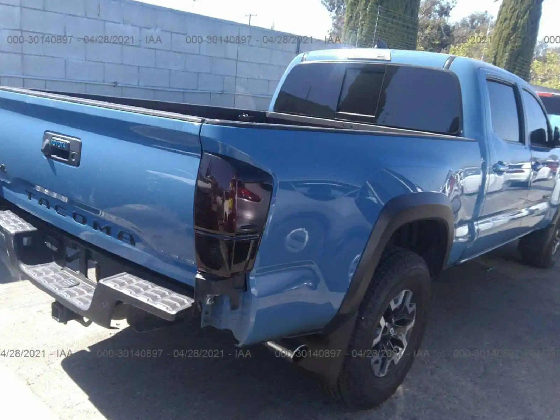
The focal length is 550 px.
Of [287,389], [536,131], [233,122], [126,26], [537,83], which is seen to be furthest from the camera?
[537,83]

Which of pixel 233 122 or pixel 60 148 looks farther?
pixel 60 148

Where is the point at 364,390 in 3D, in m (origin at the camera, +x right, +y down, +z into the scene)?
(0.45, 0.98, 2.97)

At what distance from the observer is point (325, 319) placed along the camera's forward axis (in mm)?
2604

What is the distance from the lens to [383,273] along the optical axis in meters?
2.94

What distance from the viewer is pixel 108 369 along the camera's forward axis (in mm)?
3348

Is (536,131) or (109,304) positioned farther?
(536,131)

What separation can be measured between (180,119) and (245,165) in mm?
338

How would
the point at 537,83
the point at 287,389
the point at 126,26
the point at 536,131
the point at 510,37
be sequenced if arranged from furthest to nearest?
the point at 537,83 > the point at 510,37 > the point at 126,26 > the point at 536,131 > the point at 287,389

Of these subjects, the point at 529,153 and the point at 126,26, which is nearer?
the point at 529,153

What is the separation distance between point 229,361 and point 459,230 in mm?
1774

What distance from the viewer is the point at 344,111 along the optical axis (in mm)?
4457

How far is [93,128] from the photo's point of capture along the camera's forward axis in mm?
2608

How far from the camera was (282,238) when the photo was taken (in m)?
2.25

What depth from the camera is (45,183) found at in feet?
9.56

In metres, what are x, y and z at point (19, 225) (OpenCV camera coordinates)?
(-1.45, 0.09, 3.06)

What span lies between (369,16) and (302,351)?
13.1 m

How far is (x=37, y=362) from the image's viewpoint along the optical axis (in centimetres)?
336

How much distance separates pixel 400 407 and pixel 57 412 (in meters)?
1.95

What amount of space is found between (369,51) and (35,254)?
2871 mm

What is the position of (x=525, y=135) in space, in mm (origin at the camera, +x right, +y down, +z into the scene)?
(2071, -628, 4728)

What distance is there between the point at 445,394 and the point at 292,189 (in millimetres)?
2008

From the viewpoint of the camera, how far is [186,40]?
745 cm
